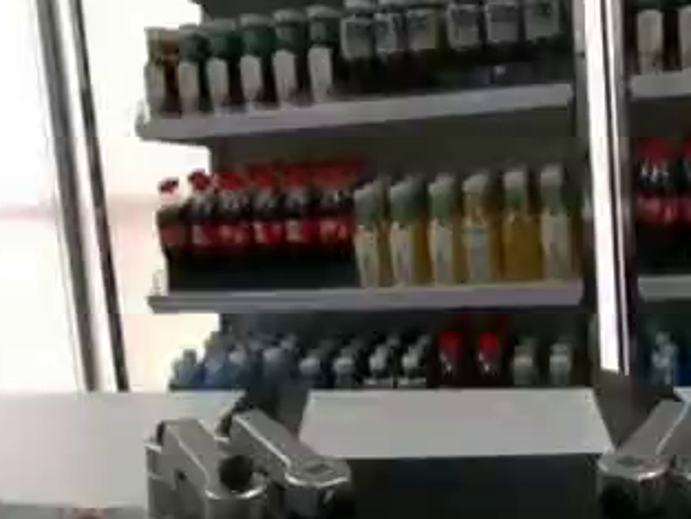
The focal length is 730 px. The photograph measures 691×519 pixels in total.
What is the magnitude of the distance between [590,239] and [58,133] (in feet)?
5.815

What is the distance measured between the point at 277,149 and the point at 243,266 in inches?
14.35

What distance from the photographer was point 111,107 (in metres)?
2.334

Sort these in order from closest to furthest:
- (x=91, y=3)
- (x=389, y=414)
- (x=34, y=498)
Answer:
(x=34, y=498), (x=389, y=414), (x=91, y=3)

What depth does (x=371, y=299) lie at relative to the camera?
1.408 metres

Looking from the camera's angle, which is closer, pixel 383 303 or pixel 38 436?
pixel 38 436

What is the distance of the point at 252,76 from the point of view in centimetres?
148.8

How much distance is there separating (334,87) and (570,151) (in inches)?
21.53

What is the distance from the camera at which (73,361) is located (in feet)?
8.329

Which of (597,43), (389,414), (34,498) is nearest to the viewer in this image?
(34,498)

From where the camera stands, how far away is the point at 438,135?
1677mm

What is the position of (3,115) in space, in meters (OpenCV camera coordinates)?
(-1.090, -0.464, 2.479)

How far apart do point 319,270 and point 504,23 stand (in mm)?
603

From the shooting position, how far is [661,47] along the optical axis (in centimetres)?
124.9

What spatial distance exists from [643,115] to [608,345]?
1.854 ft

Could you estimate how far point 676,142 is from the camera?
4.240 ft

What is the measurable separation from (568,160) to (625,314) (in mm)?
510

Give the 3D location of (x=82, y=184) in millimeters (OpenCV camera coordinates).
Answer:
(-810, -236, 2390)

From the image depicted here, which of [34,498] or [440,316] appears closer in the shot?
[34,498]

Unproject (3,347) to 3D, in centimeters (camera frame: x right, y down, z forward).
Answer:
(-114.6, 29.6, 263.2)

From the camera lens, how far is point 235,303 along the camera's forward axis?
4.931 ft

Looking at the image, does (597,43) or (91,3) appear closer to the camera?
(597,43)

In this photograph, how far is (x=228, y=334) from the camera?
71.48 inches
